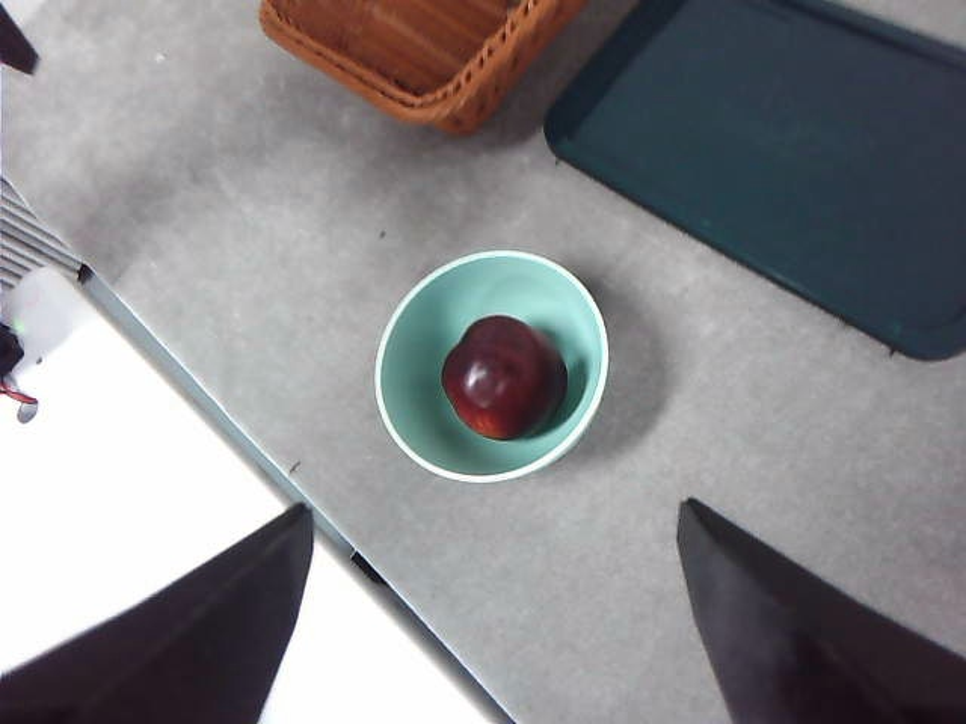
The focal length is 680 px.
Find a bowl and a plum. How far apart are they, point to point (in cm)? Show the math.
Bowl: at (406, 409), depth ~ 35.1 cm
Plum: at (501, 374), depth ~ 32.5 cm
Difference in the image plane ~ 5.2 cm
Depth difference = 35.1 - 32.5 = 2.6 cm
Straight-line distance = sqrt(difference in the image plane**2 + depth difference**2) = sqrt(5.2**2 + 2.6**2) = 5.8 cm
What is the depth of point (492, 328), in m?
0.340
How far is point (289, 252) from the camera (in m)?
0.463
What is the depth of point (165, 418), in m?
0.444
